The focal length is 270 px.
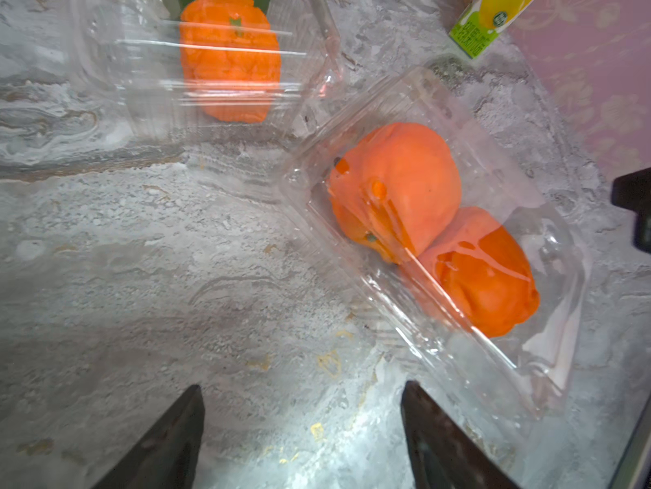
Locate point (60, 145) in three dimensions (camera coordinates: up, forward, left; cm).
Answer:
(5.2, 14.0, 14.8)

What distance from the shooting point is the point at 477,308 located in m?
0.16

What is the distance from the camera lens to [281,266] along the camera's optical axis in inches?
6.83

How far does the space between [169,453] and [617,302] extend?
1.386 ft

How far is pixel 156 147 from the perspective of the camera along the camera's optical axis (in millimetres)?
162

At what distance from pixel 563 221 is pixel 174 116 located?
389 mm

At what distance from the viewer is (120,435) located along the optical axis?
11.9 cm

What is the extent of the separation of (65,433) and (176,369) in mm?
47

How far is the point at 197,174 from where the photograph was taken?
0.17 m

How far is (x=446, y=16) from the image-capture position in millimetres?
355

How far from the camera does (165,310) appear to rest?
14.0cm

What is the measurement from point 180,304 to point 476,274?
0.541 ft

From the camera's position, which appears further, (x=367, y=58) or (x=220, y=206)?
(x=367, y=58)

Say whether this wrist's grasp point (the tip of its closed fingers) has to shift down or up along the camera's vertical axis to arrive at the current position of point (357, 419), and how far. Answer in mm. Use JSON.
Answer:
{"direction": "down", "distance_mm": 48}

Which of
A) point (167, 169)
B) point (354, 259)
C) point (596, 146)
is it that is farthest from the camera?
point (596, 146)

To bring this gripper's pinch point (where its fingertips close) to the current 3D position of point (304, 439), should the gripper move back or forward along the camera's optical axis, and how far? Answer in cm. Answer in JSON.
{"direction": "forward", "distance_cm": 5.5}

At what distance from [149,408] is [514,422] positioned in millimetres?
242

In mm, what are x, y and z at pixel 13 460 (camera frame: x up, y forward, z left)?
(-83, 103, 128)

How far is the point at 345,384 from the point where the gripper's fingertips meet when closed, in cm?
8.1

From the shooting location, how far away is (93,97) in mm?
154

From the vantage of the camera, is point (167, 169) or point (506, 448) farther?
point (506, 448)

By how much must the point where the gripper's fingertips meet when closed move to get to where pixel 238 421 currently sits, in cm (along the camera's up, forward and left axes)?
(-3.7, 4.4, 3.8)

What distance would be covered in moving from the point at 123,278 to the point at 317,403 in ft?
0.41

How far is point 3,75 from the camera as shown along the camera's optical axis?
138 mm

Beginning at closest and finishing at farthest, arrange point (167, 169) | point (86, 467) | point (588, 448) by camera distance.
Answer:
point (86, 467) → point (167, 169) → point (588, 448)

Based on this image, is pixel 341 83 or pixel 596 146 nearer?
pixel 341 83

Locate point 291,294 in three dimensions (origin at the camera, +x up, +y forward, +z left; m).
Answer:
(-0.029, 0.171, 0.022)
